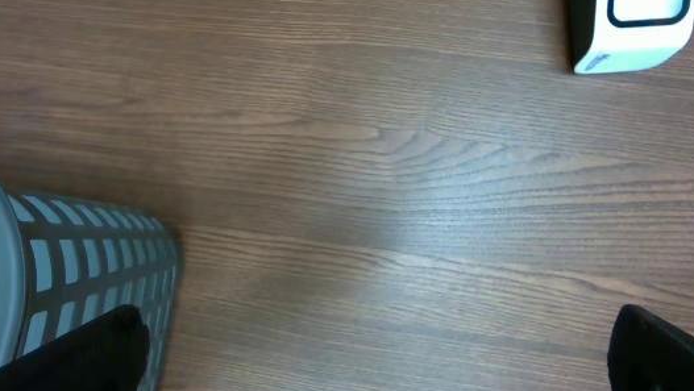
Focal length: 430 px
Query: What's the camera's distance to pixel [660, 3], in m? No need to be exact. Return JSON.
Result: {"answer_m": 0.36}
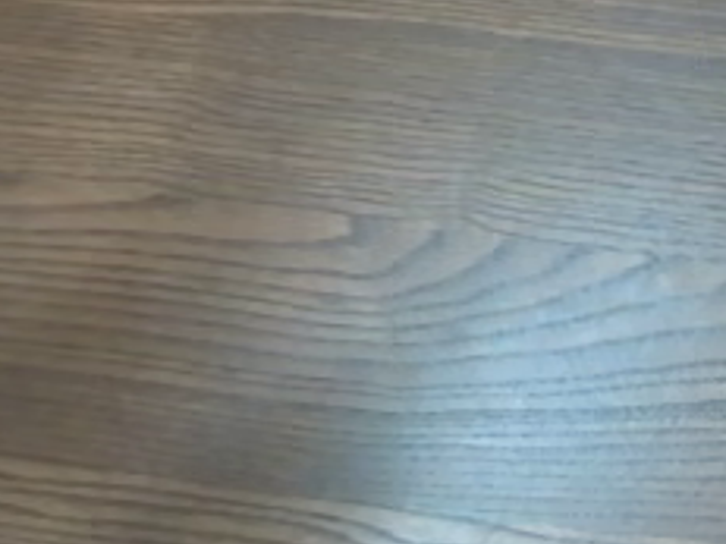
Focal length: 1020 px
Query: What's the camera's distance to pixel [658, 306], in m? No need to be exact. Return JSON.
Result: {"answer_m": 0.45}
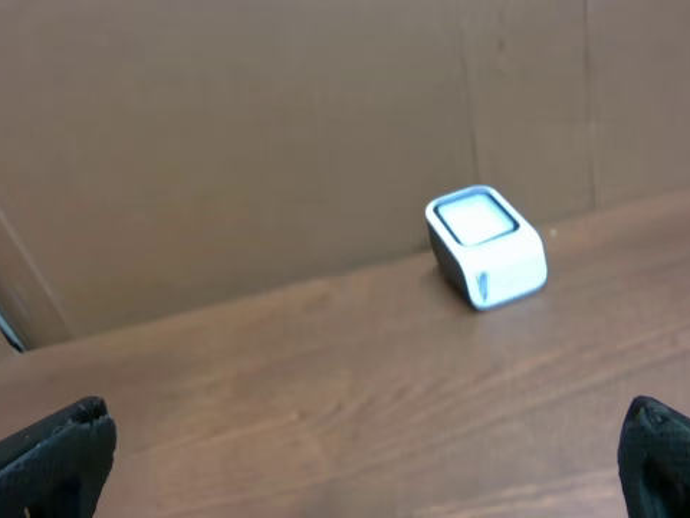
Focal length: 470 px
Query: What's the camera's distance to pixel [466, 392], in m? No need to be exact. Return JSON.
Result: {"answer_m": 0.40}
